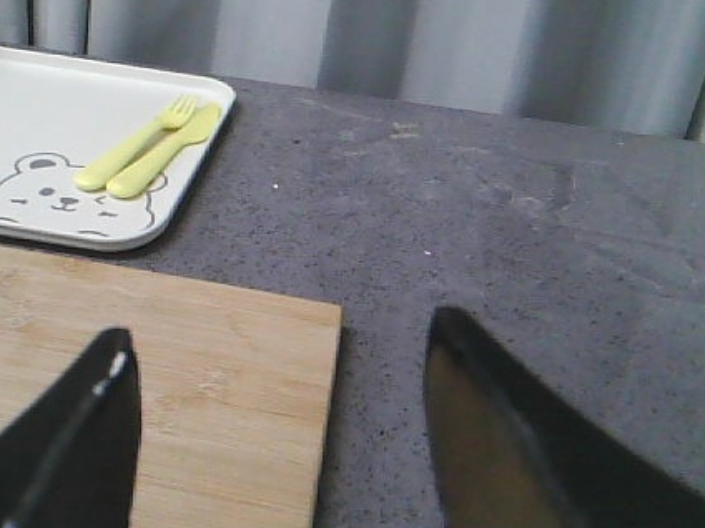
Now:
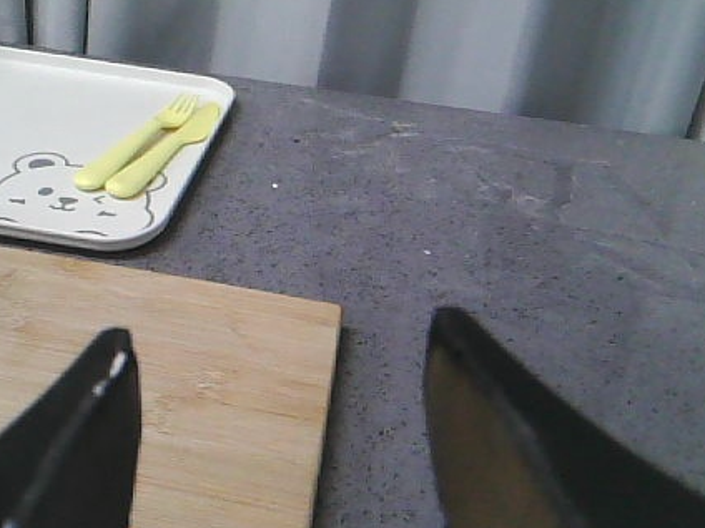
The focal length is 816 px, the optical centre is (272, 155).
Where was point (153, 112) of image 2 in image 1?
[154, 112]
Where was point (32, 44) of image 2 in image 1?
[32, 44]
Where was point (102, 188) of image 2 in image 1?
[103, 188]
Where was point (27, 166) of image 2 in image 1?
[28, 167]
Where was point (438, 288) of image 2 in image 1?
[438, 288]
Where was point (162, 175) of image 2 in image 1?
[162, 175]
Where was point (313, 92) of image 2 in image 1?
[313, 93]
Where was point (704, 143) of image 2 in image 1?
[703, 144]
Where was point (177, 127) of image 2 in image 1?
[177, 127]
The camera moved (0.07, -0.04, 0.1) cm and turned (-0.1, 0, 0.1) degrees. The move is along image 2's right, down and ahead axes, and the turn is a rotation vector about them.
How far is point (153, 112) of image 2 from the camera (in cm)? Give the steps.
Match in image 1: (154, 112)
Lens distortion: small
With the camera's turn undone = (154, 112) rotated by (0.1, 0, -0.1) degrees = (154, 111)
Shift in x = 154 - 153 = 1 px, too small to triangulate
Estimated depth ≈ 65.5 cm
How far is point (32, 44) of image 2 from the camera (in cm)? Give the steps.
Match in image 1: (32, 44)
Lens distortion: small
With the camera's turn undone = (32, 44) rotated by (0.1, 0, -0.1) degrees = (32, 43)
Shift in y = 43 - 44 = -1 px, too small to triangulate
Estimated depth ≈ 79.1 cm
